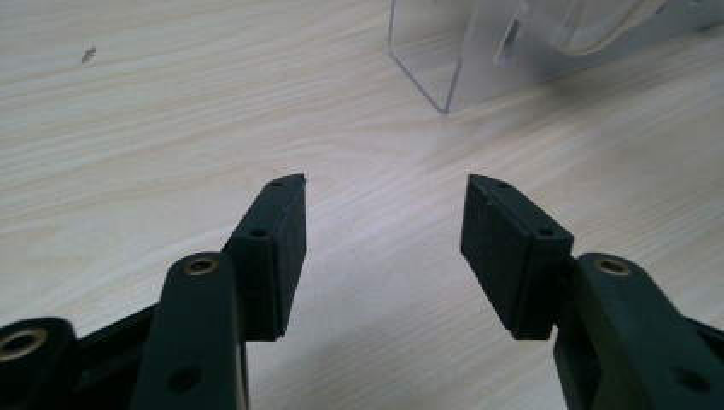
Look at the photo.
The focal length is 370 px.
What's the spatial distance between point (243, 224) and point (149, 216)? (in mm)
104 millimeters
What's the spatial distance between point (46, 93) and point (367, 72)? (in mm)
180 millimeters
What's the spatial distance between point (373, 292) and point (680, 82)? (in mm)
244 millimeters
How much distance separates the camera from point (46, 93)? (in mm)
202 millimeters
